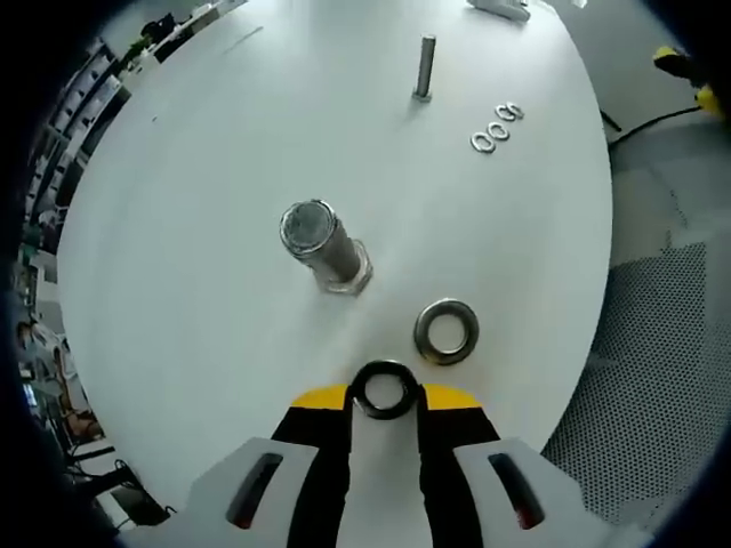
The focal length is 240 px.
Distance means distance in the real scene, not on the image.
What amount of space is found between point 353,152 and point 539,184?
0.139 metres

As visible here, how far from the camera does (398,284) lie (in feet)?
0.442

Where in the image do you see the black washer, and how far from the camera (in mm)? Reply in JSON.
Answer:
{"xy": [384, 388], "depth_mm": 126}

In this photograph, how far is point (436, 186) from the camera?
144 millimetres

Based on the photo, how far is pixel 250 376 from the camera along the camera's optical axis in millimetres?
128

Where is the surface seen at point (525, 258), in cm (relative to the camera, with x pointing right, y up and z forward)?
(9.2, 1.2, 13.5)

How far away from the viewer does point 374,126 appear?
6.04 inches

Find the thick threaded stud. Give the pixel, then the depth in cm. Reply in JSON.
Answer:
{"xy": [321, 246], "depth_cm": 7.1}

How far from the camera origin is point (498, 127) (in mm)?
152

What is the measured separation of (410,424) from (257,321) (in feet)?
0.363

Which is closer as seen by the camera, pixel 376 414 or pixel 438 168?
pixel 376 414

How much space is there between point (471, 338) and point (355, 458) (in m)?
0.102

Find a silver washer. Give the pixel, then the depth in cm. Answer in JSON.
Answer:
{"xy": [446, 330], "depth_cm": 13.0}

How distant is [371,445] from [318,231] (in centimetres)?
12.6

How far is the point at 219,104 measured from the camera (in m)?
0.171

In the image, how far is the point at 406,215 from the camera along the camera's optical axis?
0.463 feet

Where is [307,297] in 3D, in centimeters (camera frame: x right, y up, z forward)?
(-4.3, -1.1, 13.5)

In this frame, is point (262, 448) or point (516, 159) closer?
point (262, 448)

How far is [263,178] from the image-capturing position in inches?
5.87

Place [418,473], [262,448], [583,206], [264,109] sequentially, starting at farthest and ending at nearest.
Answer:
[264,109] > [583,206] > [418,473] > [262,448]
